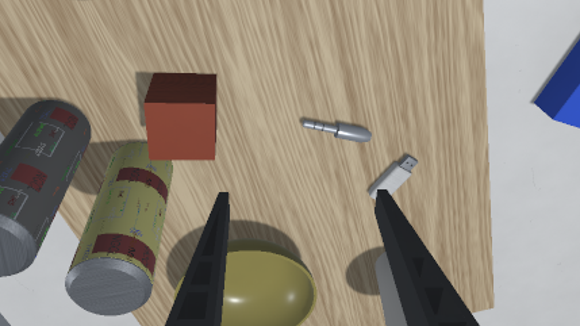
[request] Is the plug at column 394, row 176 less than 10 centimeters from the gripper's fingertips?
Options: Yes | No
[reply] No
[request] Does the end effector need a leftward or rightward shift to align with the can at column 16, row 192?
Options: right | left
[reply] left
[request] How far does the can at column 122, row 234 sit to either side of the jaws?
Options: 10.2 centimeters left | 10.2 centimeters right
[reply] 10.2 centimeters left
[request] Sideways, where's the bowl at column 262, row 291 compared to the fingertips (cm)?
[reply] 1.4 centimeters left
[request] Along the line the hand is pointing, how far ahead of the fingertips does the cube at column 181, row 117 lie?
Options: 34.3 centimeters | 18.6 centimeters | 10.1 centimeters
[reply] 18.6 centimeters
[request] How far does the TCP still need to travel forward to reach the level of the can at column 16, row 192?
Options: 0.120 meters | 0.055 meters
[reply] 0.120 meters
